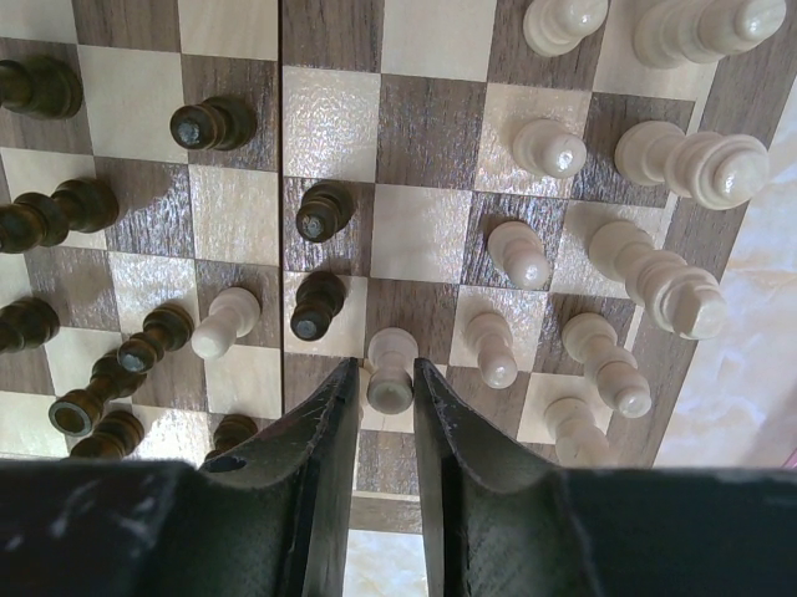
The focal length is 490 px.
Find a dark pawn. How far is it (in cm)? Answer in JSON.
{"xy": [81, 205], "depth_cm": 14.2}
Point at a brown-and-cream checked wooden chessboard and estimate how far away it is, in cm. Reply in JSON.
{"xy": [405, 102], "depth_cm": 14.0}
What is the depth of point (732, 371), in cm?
19.8
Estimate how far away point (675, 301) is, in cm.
10.9
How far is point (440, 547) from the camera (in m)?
0.08
